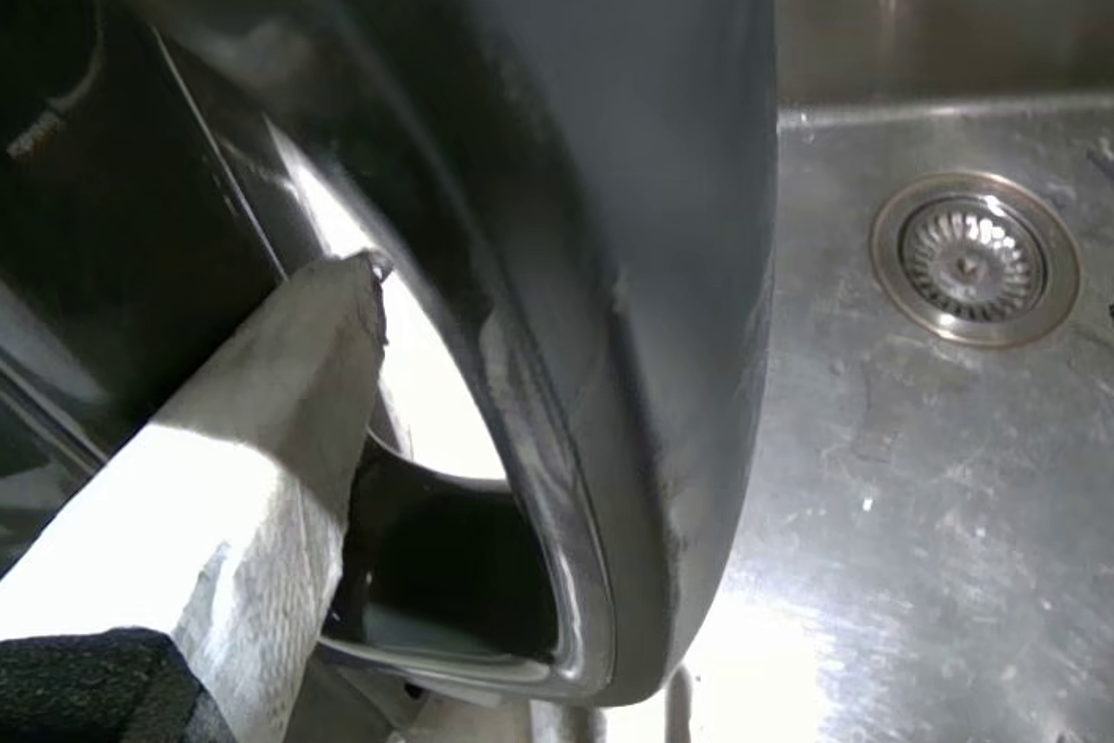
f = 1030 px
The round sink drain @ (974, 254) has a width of 11.8 cm.
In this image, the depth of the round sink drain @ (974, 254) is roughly 57.5 cm.
